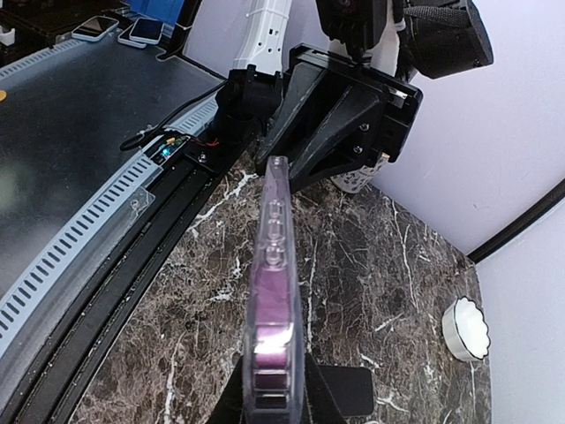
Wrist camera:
distance camera to the point at column 444, row 193 = 0.701 m.
depth of the point at column 104, row 252 = 0.311 m.
real distance the point at column 411, row 123 to the point at column 444, row 193 = 0.622 m.
the point at column 411, row 123 camera depth = 0.186 m.
